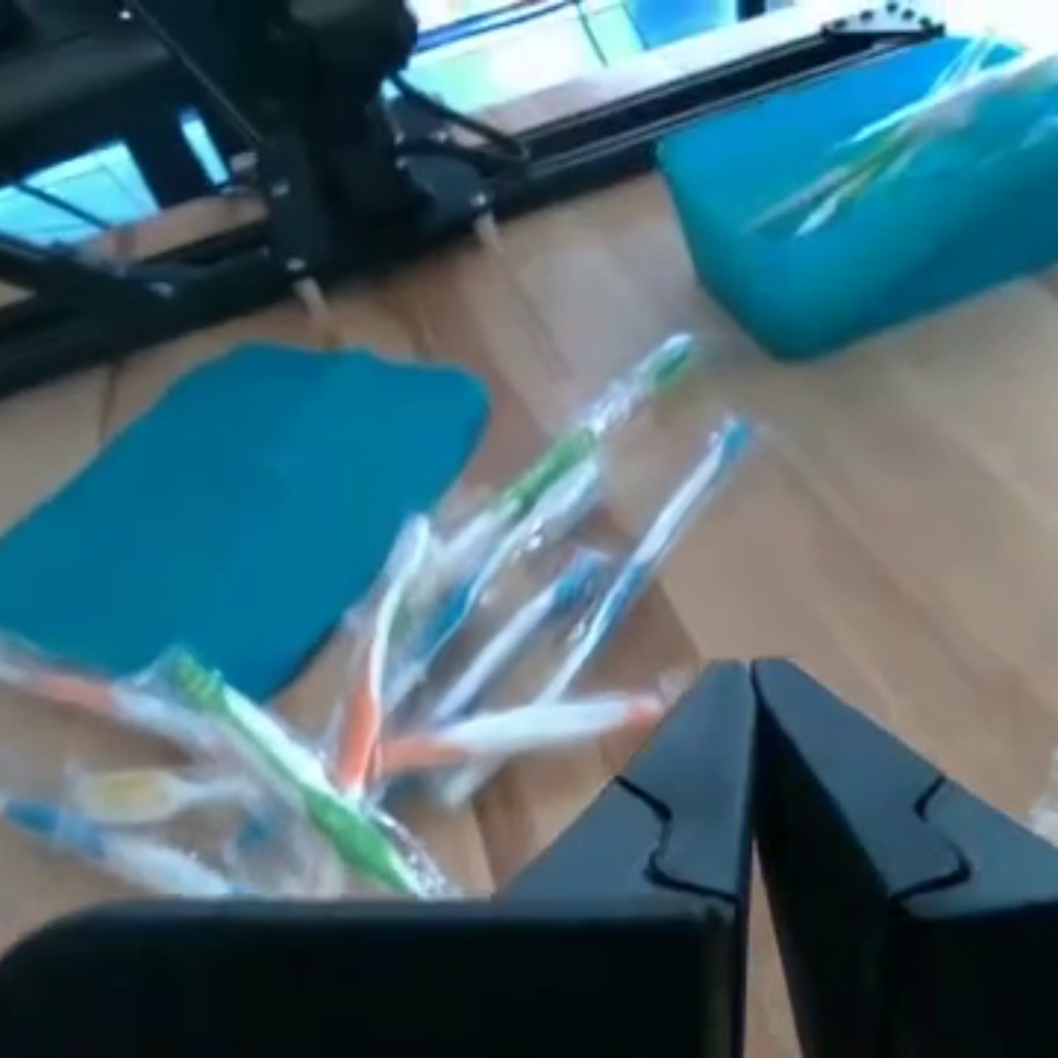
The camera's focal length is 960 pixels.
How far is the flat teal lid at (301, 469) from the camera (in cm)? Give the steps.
Real span ≈ 19.8 cm
Edges: (83, 663), (420, 365)
Span in the image = sqrt((420 - 83)^2 + (663 - 365)^2) = 450 px
Distance = focal length * real span / span in the image = 960 * 19.8 / 450 = 42.2 cm
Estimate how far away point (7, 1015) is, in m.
0.04
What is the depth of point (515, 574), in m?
0.35
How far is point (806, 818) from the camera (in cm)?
7.8
